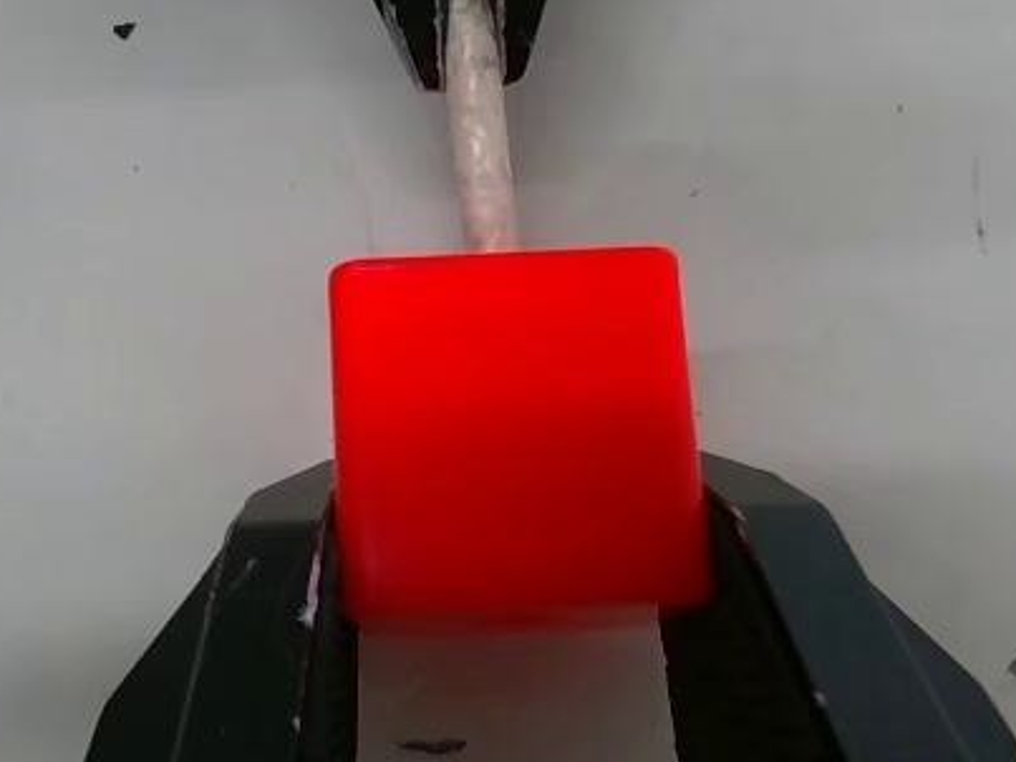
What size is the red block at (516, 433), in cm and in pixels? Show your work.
Real span ~ 2.8 cm
Endpoints: (506, 252), (527, 612)
Span in the image = sqrt((527 - 506)**2 + (612 - 252)**2) = 361 px
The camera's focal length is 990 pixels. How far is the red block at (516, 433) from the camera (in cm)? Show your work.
Distance = focal length * real span / span in the image = 990 * 2.8 / 361 = 7.7 cm
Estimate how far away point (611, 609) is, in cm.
7.5
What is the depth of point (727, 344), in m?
0.103
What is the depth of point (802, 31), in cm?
11.4
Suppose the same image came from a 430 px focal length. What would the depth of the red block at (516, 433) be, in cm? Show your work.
Distance = focal length * real span / span in the image = 430 * 2.8 / 361 = 3.3 cm
